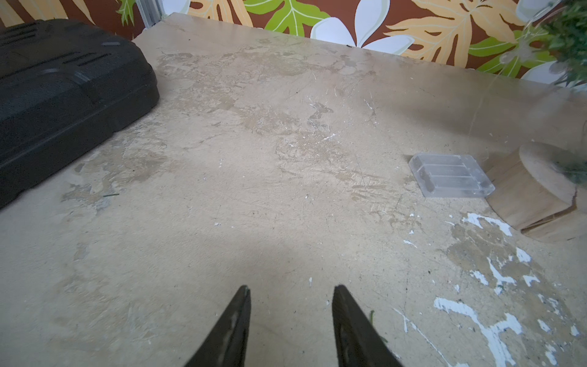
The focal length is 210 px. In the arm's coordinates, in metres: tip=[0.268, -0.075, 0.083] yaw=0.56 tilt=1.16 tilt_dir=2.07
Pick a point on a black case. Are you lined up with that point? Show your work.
Black case: pixel (78, 82)
Spot straight below the gripper: (279, 322)
Error right in the picture ≈ -0.195 m
Error up in the picture ≈ 0.164 m
Picture right, in the arm's axes = (cos(yaw), sin(yaw)) = (cos(0.56), sin(0.56)) = (0.847, 0.531)
Picture up, in the arm's axes = (-sin(yaw), cos(yaw)) = (-0.531, 0.847)
Move = error right · picture right + error up · picture up = -0.195 · (0.847, 0.531) + 0.164 · (-0.531, 0.847) = (-0.252, 0.035) m
Target = tip + move = (0.268, -0.075) + (-0.252, 0.035) = (0.016, -0.040) m
Distance to move = √((-0.252)² + 0.035²) = 0.254 m
Lined up (within 0.02 m)? 0.254 ≥ 0.02, so no
